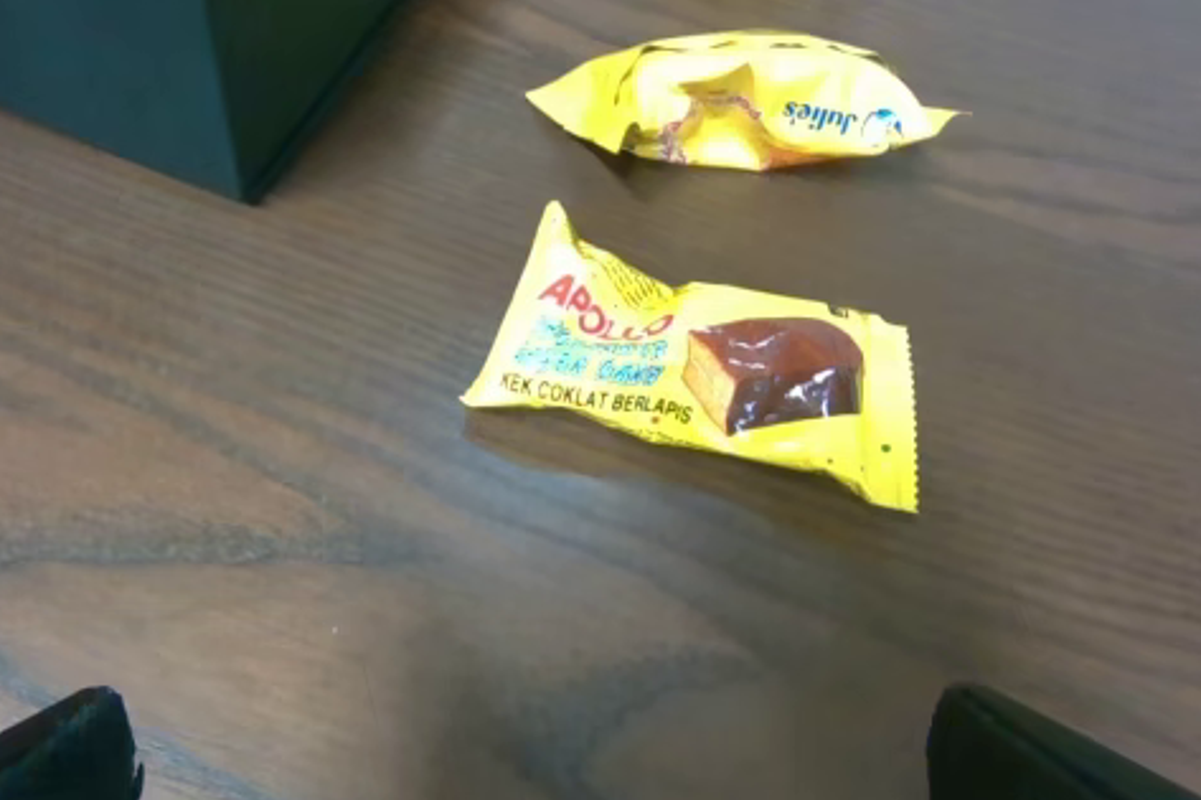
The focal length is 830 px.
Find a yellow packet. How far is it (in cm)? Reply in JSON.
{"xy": [747, 374], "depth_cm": 19.5}
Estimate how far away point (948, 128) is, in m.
0.288
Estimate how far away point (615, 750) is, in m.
0.175
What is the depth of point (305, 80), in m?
0.231
